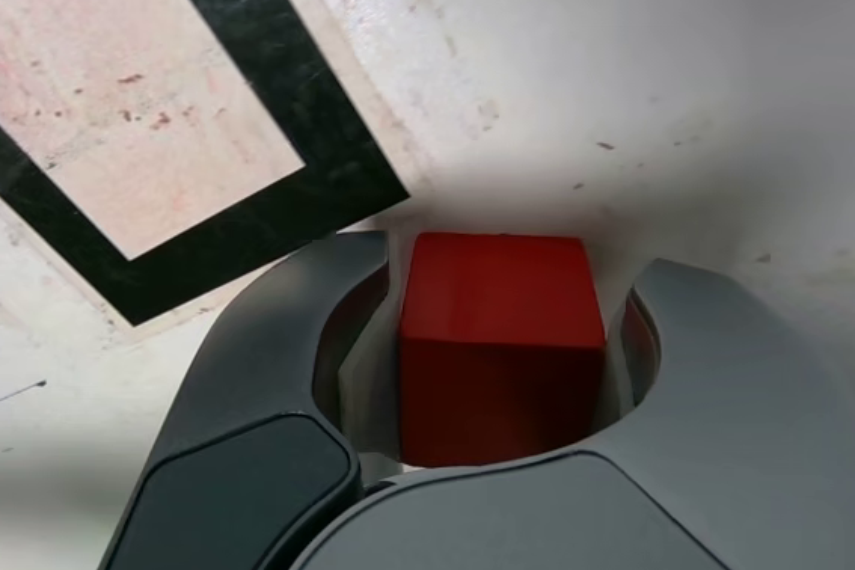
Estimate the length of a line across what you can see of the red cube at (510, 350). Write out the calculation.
True size ~ 3.8 cm
Edge pixels: (400, 350), (603, 350)
Apparent size = 603 - 400 = 203 px
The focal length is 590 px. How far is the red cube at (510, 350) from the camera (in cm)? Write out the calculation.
Distance = focal length * true size / apparent size = 590 * 3.8 / 203 = 11.0 cm
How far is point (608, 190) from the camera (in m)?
0.130
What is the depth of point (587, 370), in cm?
11.0
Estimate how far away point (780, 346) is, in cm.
7.8
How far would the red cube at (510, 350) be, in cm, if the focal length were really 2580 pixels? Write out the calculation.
Distance = focal length * true size / apparent size = 2580 * 3.8 / 203 = 48.3 cm
